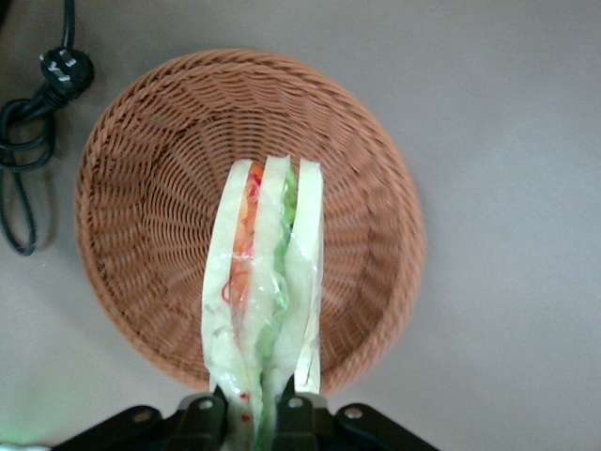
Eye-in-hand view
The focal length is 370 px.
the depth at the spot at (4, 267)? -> Its depth is about 16.3 inches.
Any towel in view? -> No.
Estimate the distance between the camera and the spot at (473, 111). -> It's about 11.0 inches away.
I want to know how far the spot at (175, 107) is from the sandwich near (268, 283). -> ~8.8 inches
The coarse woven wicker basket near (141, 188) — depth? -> It's 13.3 inches away.
